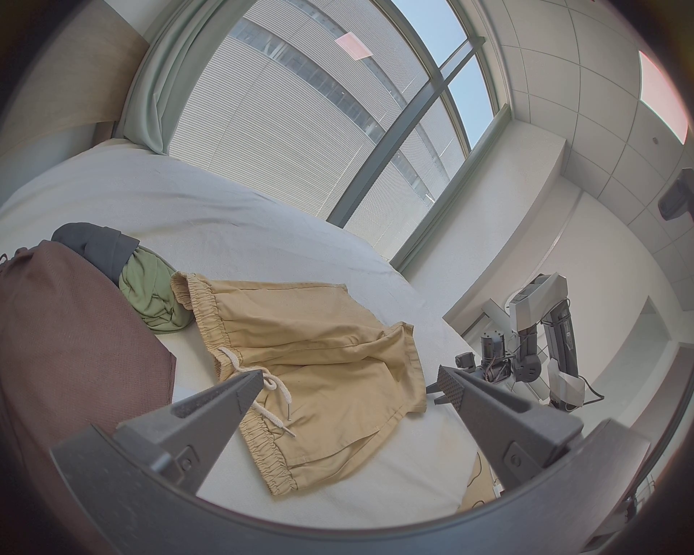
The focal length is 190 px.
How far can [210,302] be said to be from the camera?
0.629ft

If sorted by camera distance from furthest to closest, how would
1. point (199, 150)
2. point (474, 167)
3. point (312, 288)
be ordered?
1. point (474, 167)
2. point (199, 150)
3. point (312, 288)

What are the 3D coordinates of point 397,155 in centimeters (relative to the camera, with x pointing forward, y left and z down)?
(136.9, -43.2, -103.2)

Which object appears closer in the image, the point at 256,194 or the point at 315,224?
the point at 256,194

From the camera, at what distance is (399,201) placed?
5.644ft

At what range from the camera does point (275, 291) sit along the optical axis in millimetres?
374

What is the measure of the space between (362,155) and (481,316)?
2.237 meters

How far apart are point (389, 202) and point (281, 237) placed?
52.70 inches

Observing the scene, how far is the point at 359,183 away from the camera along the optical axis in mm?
1386

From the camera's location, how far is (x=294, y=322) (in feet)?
0.790

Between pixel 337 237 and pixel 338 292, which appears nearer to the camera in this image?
pixel 338 292

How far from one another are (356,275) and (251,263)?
1.545 feet

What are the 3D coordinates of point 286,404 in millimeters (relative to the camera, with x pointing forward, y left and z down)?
(199, 74, 156)

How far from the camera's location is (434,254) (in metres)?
2.015

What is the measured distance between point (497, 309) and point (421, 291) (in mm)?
947

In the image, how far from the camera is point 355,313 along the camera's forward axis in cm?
49.4

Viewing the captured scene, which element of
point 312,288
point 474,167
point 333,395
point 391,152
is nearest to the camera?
point 333,395

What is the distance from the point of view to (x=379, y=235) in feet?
6.192

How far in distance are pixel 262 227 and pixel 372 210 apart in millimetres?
1233

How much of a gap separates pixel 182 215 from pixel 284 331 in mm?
420

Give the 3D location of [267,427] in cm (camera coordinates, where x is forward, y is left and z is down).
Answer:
(16.5, 8.9, 16.8)

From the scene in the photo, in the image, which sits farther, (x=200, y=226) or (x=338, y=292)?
(x=338, y=292)

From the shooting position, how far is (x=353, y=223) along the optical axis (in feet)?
5.343
